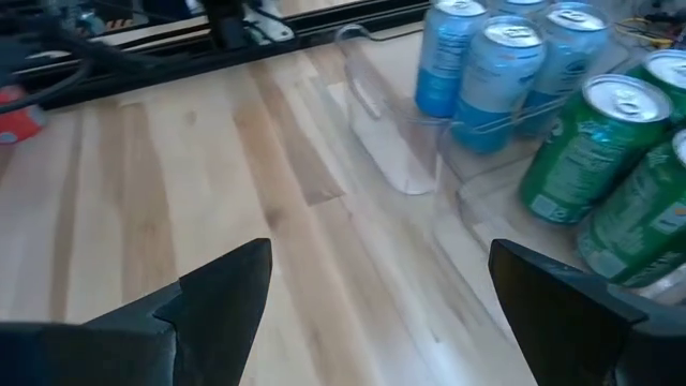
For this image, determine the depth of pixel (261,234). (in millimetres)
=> 330 millimetres
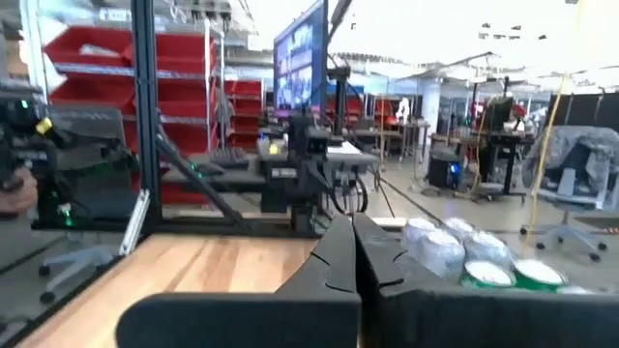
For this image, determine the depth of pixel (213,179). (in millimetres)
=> 1102 millimetres
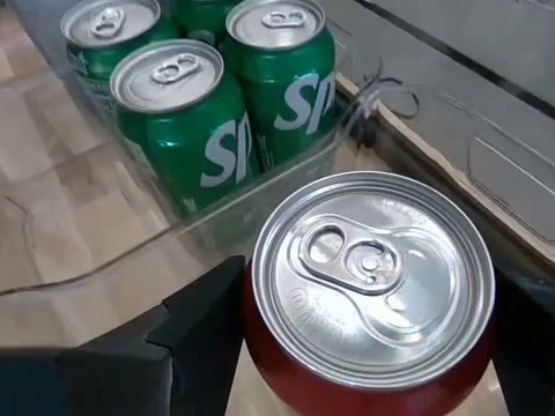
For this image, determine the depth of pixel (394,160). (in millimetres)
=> 298 millimetres
